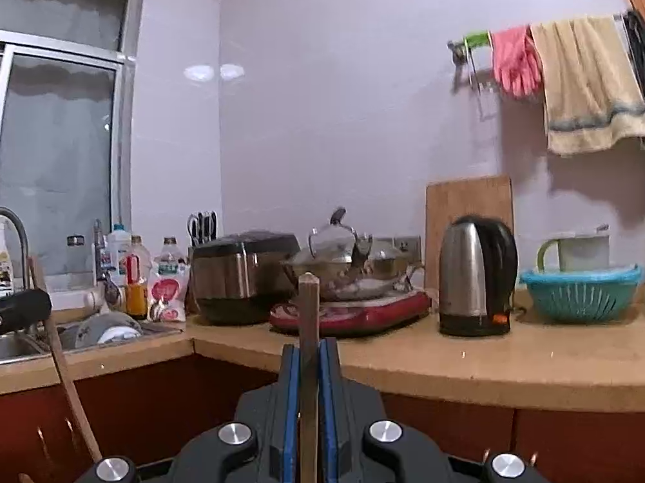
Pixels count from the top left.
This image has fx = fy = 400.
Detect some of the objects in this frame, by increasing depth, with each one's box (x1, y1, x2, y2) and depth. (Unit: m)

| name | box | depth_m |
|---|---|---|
| blue plastic basket | [520, 265, 644, 323] | 0.628 |
| silver electric kettle | [439, 215, 517, 337] | 0.703 |
| red induction cooker | [269, 290, 431, 337] | 0.802 |
| pink rubber glove | [491, 26, 542, 97] | 0.811 |
| wooden cutting board | [424, 175, 514, 288] | 0.987 |
| rice cooker | [191, 230, 300, 325] | 1.024 |

